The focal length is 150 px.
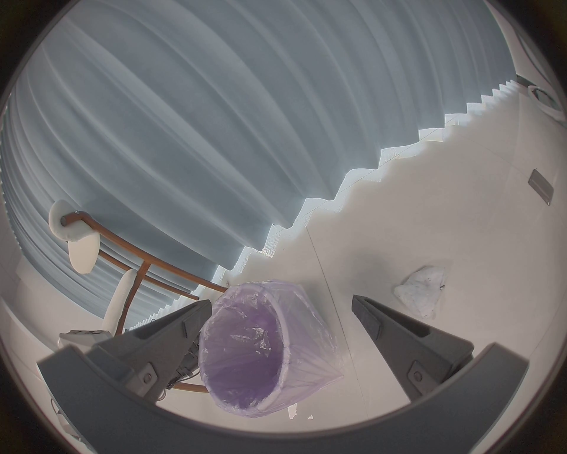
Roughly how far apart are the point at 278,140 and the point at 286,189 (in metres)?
0.171

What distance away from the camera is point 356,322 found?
0.317 metres

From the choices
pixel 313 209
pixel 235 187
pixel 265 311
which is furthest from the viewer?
pixel 313 209

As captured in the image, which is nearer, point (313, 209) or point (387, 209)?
point (387, 209)

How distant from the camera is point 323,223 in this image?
0.558 meters

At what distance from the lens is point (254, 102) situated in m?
0.331

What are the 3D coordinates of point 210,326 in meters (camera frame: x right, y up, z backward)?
(-0.161, -0.222, -0.284)

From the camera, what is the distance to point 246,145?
1.349 ft

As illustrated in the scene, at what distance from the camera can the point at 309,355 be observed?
170mm

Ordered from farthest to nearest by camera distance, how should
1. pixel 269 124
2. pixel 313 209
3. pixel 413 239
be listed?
pixel 313 209 > pixel 269 124 > pixel 413 239

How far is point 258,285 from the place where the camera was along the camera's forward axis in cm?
24.8

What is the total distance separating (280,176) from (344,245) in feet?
1.006

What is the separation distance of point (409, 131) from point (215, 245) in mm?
921

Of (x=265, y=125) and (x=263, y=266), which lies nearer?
(x=265, y=125)

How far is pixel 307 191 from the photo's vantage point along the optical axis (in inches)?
23.10

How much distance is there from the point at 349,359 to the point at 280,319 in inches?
9.94

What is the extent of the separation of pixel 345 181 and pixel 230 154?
17.90 inches

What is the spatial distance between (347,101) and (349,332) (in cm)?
62.2

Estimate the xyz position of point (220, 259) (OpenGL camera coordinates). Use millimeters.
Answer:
(-291, -152, -677)

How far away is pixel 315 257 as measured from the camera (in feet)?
1.628

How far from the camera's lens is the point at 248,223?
0.586m

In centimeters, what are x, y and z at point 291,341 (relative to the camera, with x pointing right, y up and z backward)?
(1.2, -14.7, -16.9)

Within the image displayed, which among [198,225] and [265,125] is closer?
[265,125]
